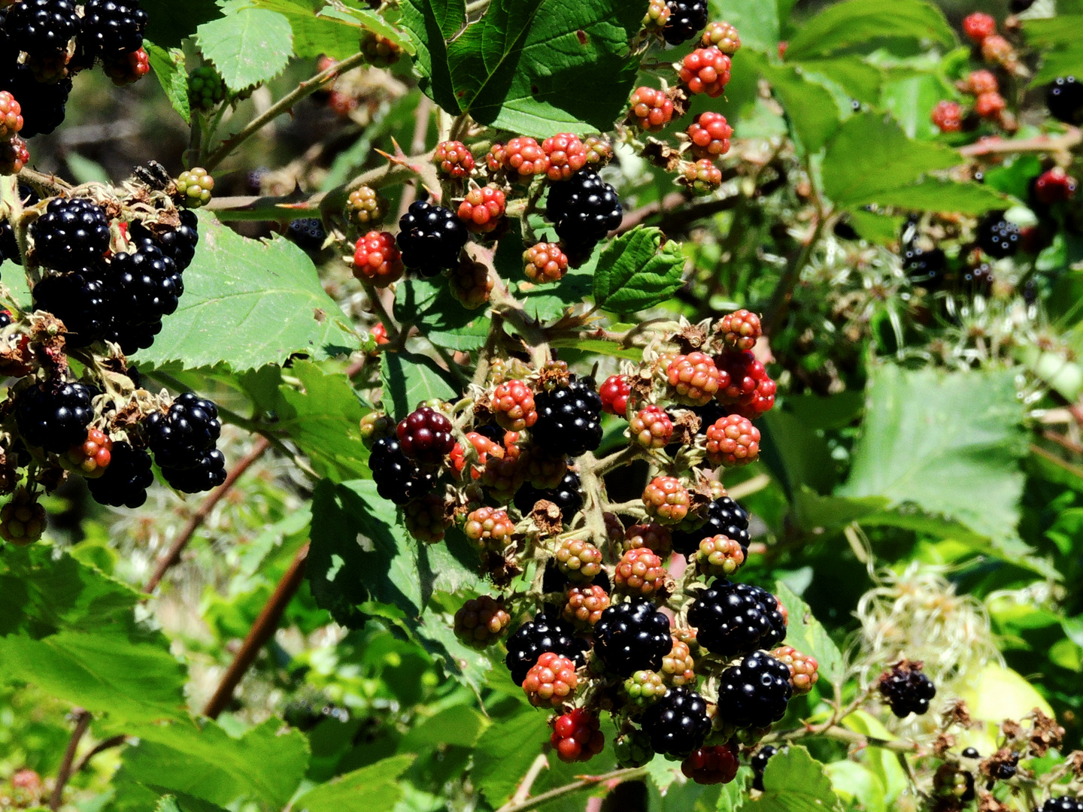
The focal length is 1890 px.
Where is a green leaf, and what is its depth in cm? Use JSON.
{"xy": [249, 305], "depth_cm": 45.0}
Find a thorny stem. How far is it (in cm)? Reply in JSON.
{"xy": [281, 109], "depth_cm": 48.5}
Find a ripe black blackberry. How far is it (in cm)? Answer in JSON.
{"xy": [735, 619], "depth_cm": 39.1}
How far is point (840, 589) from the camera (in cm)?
67.3
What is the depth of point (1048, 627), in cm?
65.0
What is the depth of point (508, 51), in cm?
44.1
